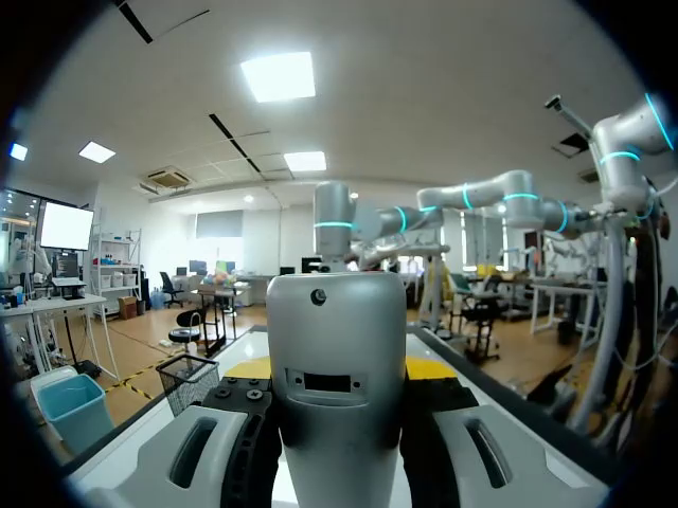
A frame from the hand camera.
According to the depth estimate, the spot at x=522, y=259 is four hundred two centimetres from the camera.
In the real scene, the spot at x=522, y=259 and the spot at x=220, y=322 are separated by six hundred twenty-two centimetres, point to point.
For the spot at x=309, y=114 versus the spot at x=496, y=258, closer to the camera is the spot at x=309, y=114.
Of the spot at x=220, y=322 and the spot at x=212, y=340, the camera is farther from the spot at x=220, y=322.
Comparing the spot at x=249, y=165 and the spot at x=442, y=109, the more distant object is the spot at x=249, y=165.
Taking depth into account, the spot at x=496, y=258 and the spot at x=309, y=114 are four hundred sixty-eight centimetres apart.
